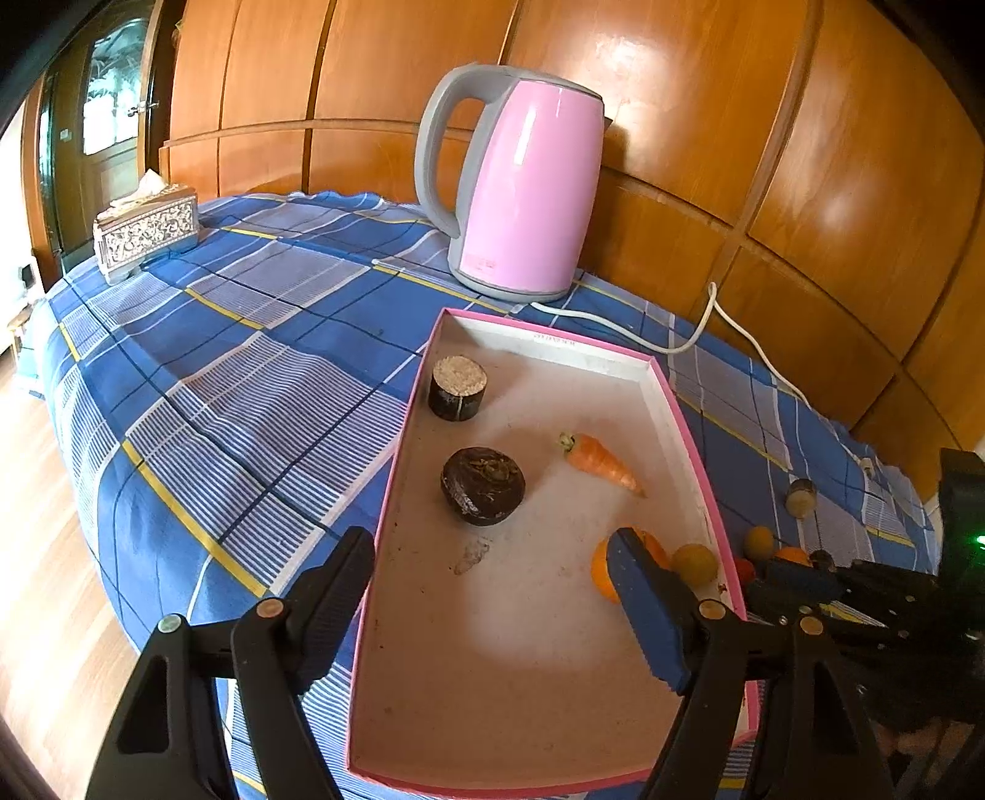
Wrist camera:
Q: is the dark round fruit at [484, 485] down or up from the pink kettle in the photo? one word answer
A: Down
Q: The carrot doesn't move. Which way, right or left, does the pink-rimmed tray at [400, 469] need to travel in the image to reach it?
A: Right
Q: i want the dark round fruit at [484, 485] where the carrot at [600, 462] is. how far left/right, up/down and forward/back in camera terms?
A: Right: 7.1 cm, then up: 0.7 cm, then forward: 4.0 cm
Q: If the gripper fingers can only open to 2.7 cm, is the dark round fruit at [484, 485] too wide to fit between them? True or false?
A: True
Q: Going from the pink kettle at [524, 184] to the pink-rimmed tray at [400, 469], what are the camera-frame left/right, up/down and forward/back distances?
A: Left: 7.7 cm, then down: 24.6 cm, then back: 10.9 cm
